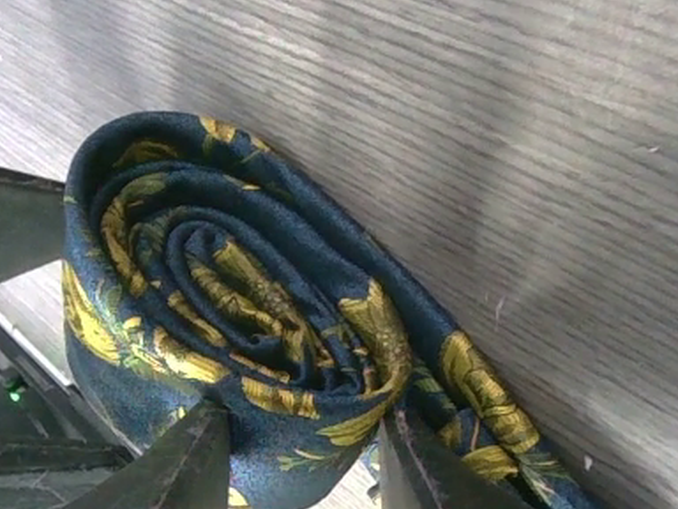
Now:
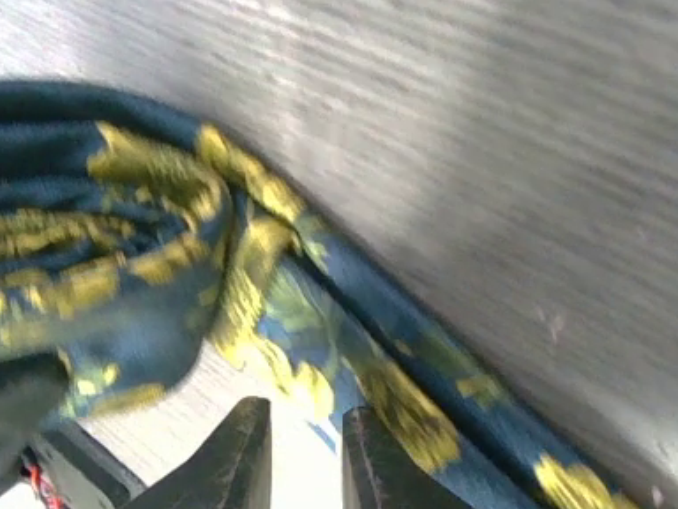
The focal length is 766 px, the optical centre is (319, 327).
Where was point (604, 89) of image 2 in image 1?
[519, 101]
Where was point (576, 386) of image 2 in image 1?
[518, 361]
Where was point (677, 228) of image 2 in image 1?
[582, 218]
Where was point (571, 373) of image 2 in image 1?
[513, 350]
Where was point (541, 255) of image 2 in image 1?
[483, 244]
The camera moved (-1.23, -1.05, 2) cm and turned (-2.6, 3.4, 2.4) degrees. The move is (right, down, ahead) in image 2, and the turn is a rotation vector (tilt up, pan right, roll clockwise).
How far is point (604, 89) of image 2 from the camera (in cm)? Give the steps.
Same point in image 1: (519, 101)
Lens distortion: small
Corrected for the turn = (519, 101) rotated by (2.6, -3.4, -2.4) degrees = (463, 59)
Parallax in x = 463 - 604 = -141 px
Pixels from centre = 463 - 319 = 144 px
Depth = (focal length * move right - pixels from centre * move ahead) / parallax = (766 * (-1.23) - 144 * 2) / (-141) = (-942.18 - 288) / (-141) = -1230.18 / (-141) = 8.7 cm
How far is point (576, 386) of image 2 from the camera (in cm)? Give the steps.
Same point in image 1: (518, 361)
Lens distortion: small
Corrected for the turn = (518, 361) rotated by (2.6, -3.4, -2.4) degrees = (471, 319)
Parallax in x = 471 - 576 = -105 px
Pixels from centre = 471 - 319 = 152 px
Depth = (focal length * move right - pixels from centre * move ahead) / parallax = (766 * (-1.23) - 152 * 2) / (-105) = (-942.18 - 304) / (-105) = -1246.18 / (-105) = 11.9 cm
